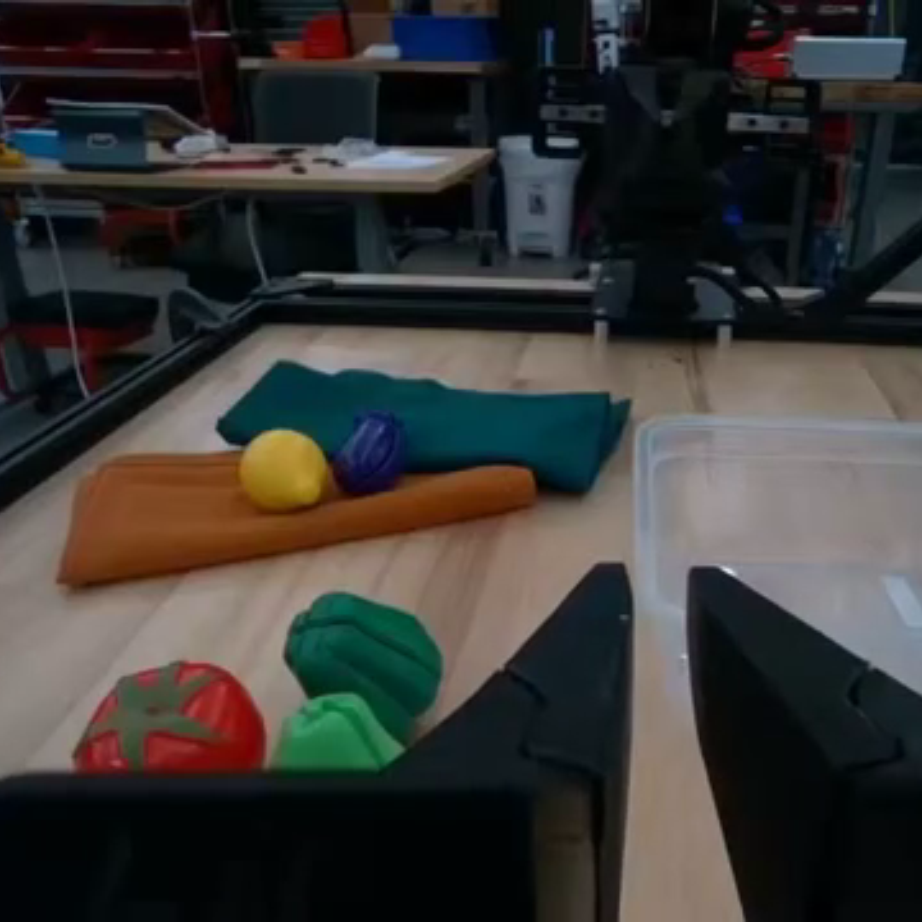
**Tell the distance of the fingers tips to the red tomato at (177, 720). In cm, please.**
20.6

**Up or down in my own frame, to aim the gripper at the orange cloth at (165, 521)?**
down

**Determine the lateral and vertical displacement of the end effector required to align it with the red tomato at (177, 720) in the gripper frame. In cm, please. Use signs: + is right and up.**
[-13.6, -10.5]

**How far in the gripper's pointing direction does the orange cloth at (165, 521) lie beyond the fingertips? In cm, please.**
29.1

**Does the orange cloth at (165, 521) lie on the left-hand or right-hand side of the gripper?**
left

